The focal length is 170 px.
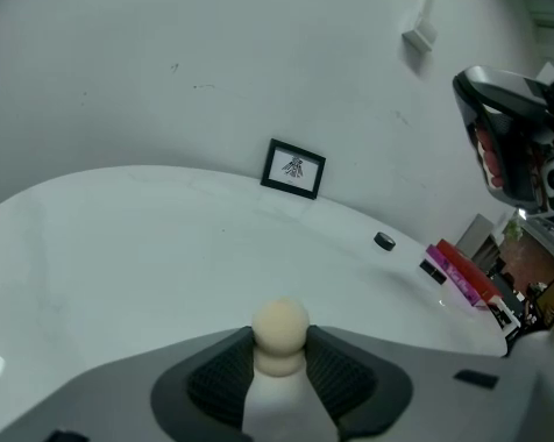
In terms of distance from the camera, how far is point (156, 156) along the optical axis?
0.378 metres

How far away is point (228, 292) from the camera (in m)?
0.144

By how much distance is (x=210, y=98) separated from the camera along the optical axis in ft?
1.139

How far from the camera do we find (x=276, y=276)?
18.2 centimetres

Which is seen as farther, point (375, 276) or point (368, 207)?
point (368, 207)

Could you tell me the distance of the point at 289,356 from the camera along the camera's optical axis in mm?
87

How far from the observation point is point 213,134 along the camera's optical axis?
38.7cm

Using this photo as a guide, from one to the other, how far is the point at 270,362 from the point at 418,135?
69.8 centimetres

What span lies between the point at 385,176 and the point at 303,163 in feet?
0.962

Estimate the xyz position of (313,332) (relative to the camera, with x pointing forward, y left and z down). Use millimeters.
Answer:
(87, -21, 63)

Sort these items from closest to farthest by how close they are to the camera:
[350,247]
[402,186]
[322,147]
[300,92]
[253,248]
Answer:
[253,248], [350,247], [300,92], [322,147], [402,186]

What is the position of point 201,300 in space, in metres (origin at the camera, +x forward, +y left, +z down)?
(0.127, 0.062, 0.064)

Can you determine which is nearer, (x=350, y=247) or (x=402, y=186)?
(x=350, y=247)

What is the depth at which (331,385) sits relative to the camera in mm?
62

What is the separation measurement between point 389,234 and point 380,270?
0.870 ft

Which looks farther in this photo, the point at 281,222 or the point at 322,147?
the point at 322,147

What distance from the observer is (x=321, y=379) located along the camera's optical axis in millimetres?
70

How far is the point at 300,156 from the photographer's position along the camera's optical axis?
0.441 metres

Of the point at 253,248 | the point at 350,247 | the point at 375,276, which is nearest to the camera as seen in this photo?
the point at 253,248

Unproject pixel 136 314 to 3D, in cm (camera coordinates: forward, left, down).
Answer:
(9.5, 10.2, 6.5)

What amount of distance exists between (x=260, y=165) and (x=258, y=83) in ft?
0.640

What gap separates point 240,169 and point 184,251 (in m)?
0.318

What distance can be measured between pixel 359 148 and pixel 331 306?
45.5 cm
